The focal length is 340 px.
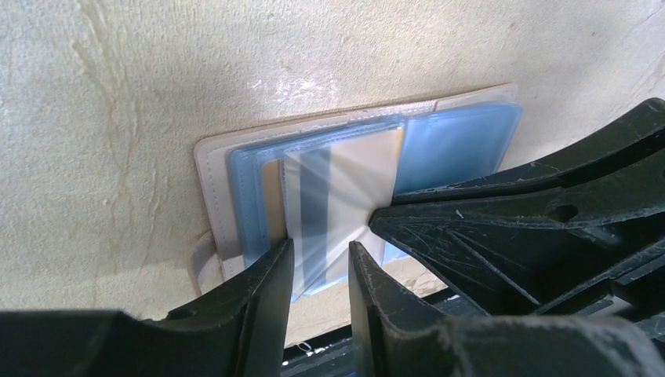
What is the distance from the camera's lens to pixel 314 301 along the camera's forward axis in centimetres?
20.5

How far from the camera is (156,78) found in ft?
0.32

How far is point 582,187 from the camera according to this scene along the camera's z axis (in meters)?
0.12

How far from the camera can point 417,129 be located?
15.5 cm

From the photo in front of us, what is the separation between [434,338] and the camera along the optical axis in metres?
0.04

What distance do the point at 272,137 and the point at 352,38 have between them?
46 millimetres

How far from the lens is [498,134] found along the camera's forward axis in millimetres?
186

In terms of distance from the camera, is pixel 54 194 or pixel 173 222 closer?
pixel 54 194

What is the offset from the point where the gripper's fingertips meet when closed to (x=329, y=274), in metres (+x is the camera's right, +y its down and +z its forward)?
(0.004, 0.021, 0.038)

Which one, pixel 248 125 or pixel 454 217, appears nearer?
pixel 248 125

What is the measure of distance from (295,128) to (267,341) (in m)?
0.07

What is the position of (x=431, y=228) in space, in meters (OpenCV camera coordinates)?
(0.043, 0.017, 0.153)

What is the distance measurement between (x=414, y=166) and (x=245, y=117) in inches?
3.44

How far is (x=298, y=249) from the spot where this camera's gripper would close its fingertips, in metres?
0.02

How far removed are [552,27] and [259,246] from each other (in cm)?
17.6

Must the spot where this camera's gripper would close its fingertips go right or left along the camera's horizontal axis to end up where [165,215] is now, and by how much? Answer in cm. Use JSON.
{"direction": "left", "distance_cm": 5.6}

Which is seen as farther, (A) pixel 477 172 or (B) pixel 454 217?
(A) pixel 477 172

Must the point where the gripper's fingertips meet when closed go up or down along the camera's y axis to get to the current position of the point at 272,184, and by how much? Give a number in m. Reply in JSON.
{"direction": "up", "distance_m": 0.027}

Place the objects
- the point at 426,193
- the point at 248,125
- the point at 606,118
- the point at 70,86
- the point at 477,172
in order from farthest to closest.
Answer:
1. the point at 606,118
2. the point at 477,172
3. the point at 426,193
4. the point at 248,125
5. the point at 70,86

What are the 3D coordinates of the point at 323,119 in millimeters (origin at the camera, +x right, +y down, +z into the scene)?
(-6, -28, 131)

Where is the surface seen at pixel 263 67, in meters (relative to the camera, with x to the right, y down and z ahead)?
(-0.024, -0.040, 0.110)

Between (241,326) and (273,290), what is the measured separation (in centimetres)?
3.1

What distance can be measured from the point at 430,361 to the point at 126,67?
4.06 inches

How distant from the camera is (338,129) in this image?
13.7cm

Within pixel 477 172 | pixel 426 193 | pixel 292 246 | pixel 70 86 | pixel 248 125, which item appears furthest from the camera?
pixel 477 172

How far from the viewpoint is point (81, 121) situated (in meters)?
0.10

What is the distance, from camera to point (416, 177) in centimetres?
17.3
